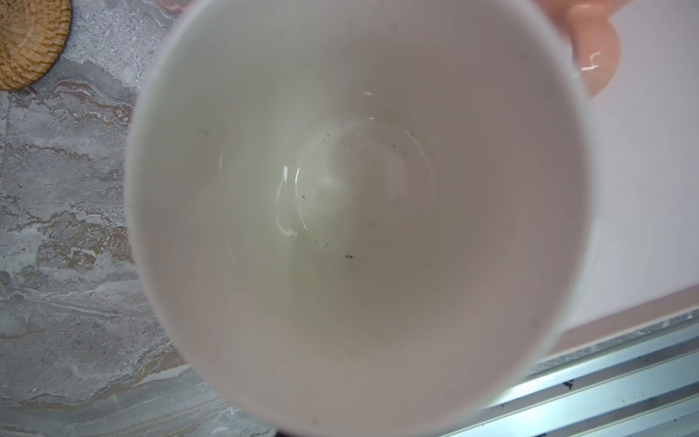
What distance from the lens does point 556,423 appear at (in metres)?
0.20

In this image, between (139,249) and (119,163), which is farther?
(119,163)

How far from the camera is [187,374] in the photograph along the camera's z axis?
0.668 feet

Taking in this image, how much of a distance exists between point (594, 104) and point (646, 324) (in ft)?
0.49

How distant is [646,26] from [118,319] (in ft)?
1.47

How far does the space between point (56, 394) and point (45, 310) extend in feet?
0.21

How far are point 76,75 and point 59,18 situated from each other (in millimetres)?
38

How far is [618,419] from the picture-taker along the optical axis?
7.71 inches

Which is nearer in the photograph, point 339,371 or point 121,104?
point 339,371

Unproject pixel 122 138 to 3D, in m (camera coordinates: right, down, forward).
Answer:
(-0.181, -0.060, 0.198)

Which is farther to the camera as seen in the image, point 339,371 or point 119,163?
point 119,163

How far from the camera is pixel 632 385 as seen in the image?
0.20m

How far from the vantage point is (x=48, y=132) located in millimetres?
199

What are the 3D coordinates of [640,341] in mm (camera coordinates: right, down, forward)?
(218, 86, 194)

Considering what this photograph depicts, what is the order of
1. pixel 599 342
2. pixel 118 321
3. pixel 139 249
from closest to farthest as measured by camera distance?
pixel 139 249 < pixel 599 342 < pixel 118 321

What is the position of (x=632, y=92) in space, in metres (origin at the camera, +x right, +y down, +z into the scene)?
(0.203, -0.085, 0.183)

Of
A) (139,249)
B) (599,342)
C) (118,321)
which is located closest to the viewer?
(139,249)

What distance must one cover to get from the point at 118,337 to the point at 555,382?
1.136 ft

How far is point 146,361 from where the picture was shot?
0.669 ft

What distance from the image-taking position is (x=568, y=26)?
0.341 ft

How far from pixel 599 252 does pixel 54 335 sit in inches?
16.93

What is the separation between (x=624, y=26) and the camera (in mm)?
181

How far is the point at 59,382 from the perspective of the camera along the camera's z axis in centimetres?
20.7
